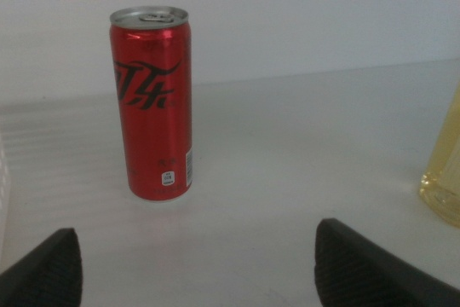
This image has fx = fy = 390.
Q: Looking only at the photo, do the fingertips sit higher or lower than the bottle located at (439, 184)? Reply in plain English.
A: In the photo, the fingertips appear lower than the bottle located at (439, 184).
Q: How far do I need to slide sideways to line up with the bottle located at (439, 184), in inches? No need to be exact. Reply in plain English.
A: The lateral shift required before the jaws line up with the bottle located at (439, 184) is 8 in right.
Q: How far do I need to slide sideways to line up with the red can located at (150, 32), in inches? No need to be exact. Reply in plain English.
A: The lateral shift required before the jaws line up with the red can located at (150, 32) is 1 in left.
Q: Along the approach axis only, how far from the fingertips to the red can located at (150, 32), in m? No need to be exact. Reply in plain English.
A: The approach-axis offset between the TCP and the red can located at (150, 32) is 0.15 m.
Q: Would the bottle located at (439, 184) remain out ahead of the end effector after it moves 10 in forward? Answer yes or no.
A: No.
